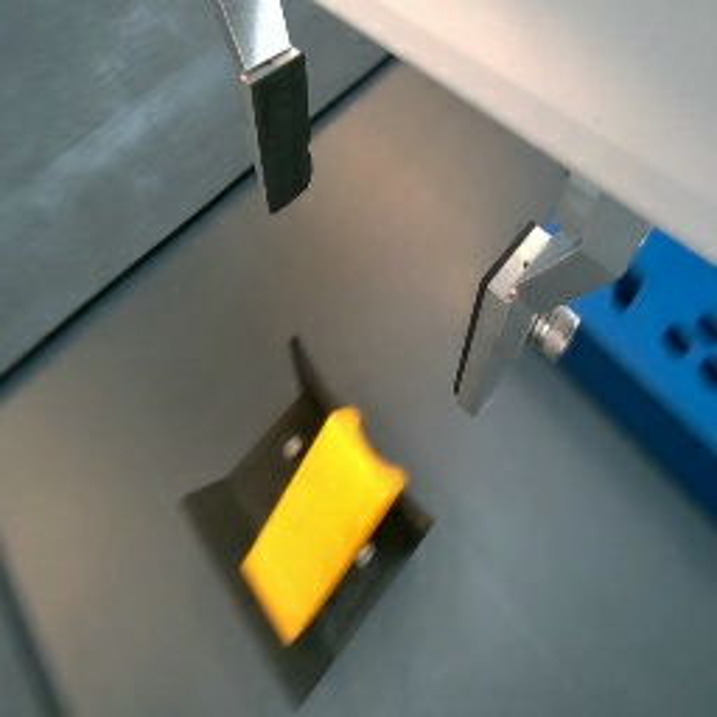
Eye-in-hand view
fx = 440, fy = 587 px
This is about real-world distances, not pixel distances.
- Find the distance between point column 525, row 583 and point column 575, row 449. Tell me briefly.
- 3.4 inches or so.
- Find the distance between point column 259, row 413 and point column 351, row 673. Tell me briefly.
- 6.0 inches or so.
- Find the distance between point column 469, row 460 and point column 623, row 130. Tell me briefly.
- 11.0 inches or so.
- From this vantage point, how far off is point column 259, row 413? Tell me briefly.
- Around 13.3 inches.
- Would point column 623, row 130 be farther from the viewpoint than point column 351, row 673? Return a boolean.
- False
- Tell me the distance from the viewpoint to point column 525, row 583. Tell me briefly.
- Looks like 11.8 inches.
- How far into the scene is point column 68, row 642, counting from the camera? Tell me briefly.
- About 11.3 inches from the camera.
